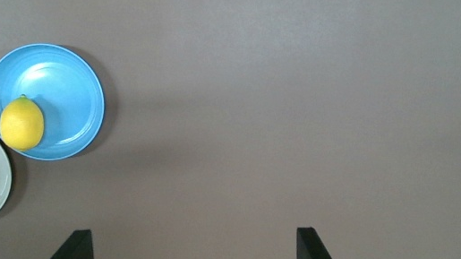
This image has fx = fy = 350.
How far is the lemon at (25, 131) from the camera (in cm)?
55.7
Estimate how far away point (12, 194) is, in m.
0.633
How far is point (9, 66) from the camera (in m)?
0.584
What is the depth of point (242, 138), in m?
0.627
